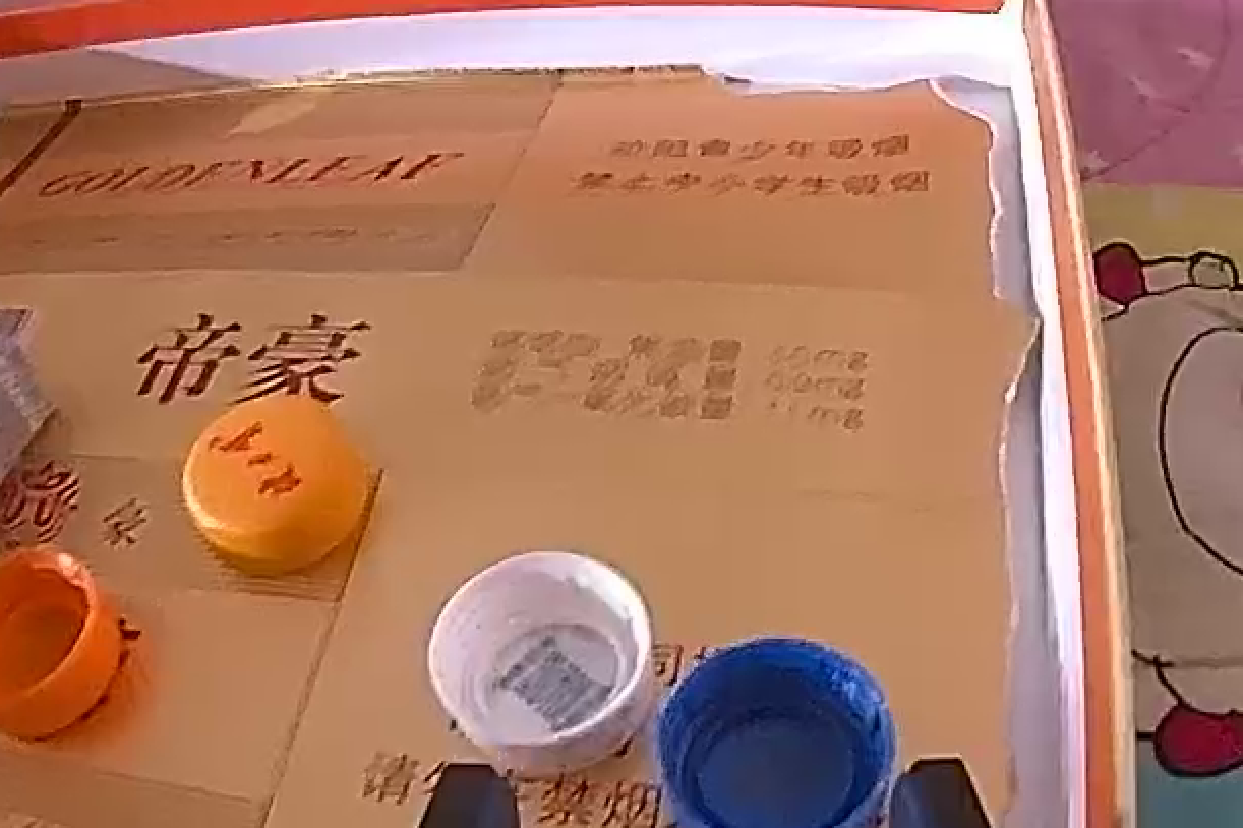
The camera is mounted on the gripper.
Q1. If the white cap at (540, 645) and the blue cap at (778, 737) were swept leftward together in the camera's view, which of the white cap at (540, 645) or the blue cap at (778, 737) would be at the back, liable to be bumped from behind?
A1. The blue cap

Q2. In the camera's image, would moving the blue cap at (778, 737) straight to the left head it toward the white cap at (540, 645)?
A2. Yes

